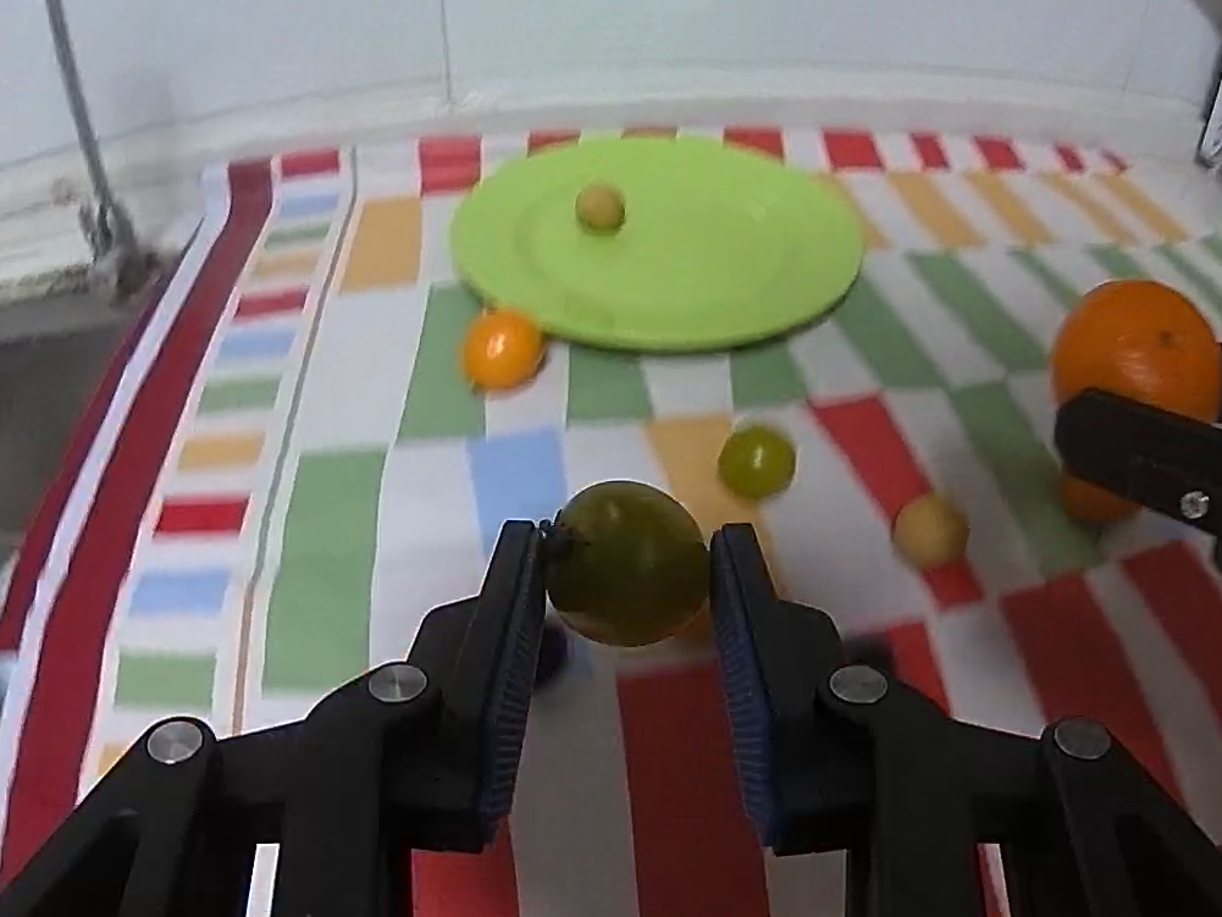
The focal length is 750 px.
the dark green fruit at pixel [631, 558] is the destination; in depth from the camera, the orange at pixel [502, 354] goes closer
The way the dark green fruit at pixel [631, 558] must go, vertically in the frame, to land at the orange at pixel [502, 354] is up.
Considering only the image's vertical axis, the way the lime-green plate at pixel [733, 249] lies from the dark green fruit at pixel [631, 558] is up.
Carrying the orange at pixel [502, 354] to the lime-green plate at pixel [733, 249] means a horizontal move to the right in the frame.
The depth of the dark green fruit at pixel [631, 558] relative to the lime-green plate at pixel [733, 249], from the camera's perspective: closer.
